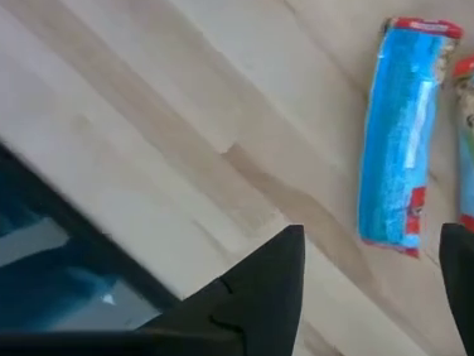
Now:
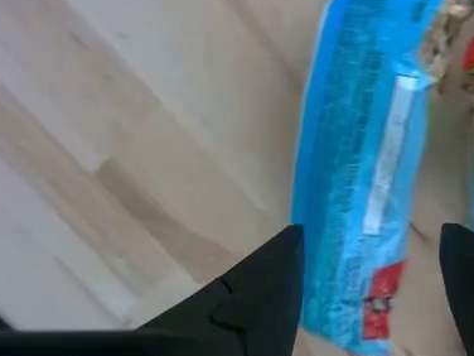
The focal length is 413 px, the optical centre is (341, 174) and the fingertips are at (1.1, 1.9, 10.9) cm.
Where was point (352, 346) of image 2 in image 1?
[399, 240]
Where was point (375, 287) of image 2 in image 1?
[412, 200]
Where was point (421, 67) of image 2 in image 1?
[433, 76]
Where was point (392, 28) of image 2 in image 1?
[418, 57]
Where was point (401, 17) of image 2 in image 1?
[422, 51]
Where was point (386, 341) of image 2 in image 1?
[418, 235]
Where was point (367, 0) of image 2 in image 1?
[404, 43]
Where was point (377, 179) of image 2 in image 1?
[412, 136]
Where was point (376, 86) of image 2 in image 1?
[413, 84]
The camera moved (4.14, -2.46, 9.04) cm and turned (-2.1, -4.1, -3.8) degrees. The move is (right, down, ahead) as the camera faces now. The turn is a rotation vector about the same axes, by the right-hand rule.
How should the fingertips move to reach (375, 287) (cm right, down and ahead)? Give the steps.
Same point in image 1: (412, 200)
Lens distortion: small
Corrected for the turn = (412, 200) rotated by (2.1, 4.1, 3.8) degrees = (441, 191)
Disparity in y = 191 - 287 = -96 px
Pixels from centre = 191 - 174 = 17 px
Depth = (focal length * move down - pixels from centre * move ahead) / disparity = (413 * (-2.46) - 17 * 9.04) / (-96) = (-1015.98 - 153.68) / (-96) = -1169.66 / (-96) = 12.2 cm
Right of the camera = (x - centre x) * depth / focal length = (375 - 341) * 12.2 / 413 = 1.0 cm
Down from the camera = (y - centre y) * depth / focal length = (287 - 174) * 12.2 / 413 = 3.3 cm
Offset = (right, down, depth) - fingertips = (1.0, 3.3, 12.2) - (1.1, 1.9, 10.9) = (-0.1, 1.4, 1.3) cm
If I closed now, would that point be between the fingertips? no
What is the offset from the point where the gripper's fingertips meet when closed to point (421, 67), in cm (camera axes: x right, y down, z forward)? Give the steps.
Same point in image 1: (433, 76)
Lens distortion: small
Corrected for the turn = (433, 76) rotated by (2.1, 4.1, 3.8) degrees = (473, 65)
Disparity in x = 473 - 421 = 52 px
Pixels from centre = 473 - 341 = 132 px
Depth = (focal length * move right - pixels from centre * move ahead) / disparity = (413 * 4.14 - 132 * 9.04) / 52 = (1709.82 - 1193.28) / 52 = 516.54 / 52 = 9.9 cm
Right of the camera = (x - centre x) * depth / focal length = (421 - 341) * 9.9 / 413 = 1.9 cm
Down from the camera = (y - centre y) * depth / focal length = (67 - 174) * 9.9 / 413 = -2.6 cm
Offset = (right, down, depth) - fingertips = (1.9, -2.6, 9.9) - (1.1, 1.9, 10.9) = (0.8, -4.5, -1.0) cm
If I closed now, would that point be between the fingertips? no
